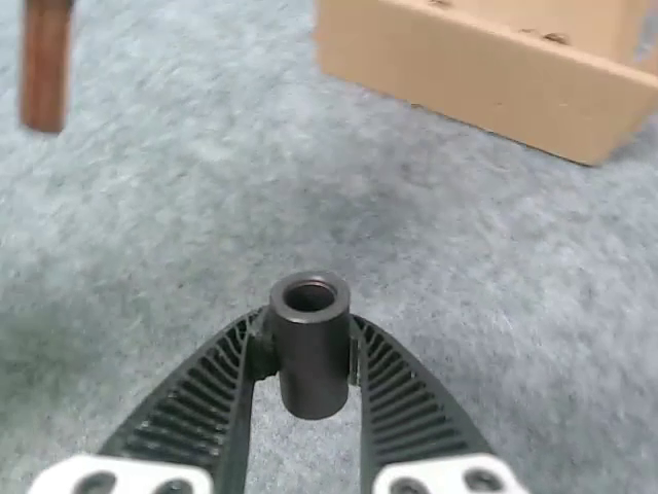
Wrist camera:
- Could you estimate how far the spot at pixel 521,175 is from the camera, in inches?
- 11.1 inches.
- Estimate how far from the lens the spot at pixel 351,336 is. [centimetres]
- 12.2 centimetres.
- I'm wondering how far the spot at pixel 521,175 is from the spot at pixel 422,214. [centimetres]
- 7.0 centimetres.
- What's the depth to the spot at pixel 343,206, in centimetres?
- 26.4 centimetres.
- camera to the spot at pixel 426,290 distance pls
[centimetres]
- 24.6 centimetres.
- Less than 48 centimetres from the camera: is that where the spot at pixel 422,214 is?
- Yep.
